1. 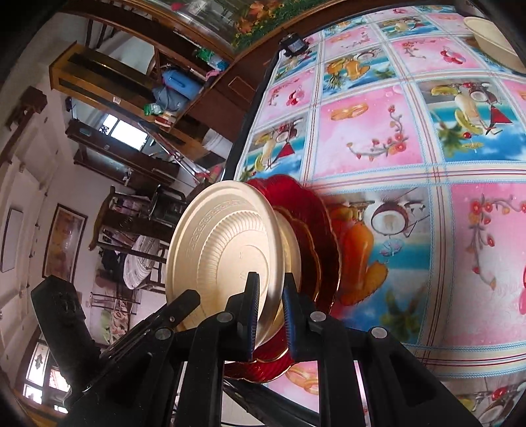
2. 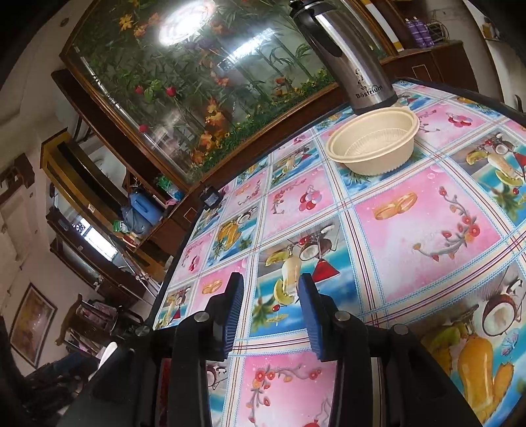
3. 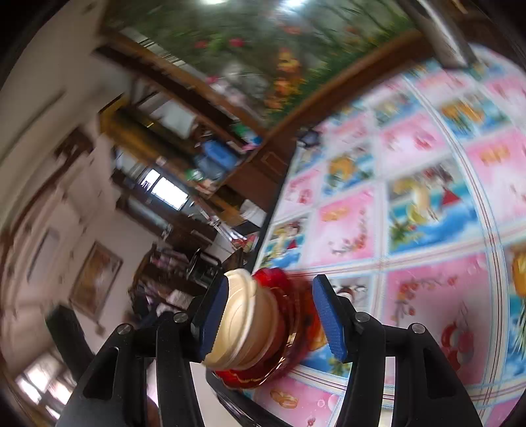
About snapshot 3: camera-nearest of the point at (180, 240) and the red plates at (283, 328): The red plates at (283, 328)
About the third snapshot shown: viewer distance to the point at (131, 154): 2008 millimeters
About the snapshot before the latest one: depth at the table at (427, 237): 137 millimeters
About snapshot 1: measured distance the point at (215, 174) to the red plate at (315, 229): 2193 millimeters
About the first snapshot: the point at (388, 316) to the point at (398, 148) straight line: 152 millimeters
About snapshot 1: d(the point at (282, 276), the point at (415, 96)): 243 millimeters
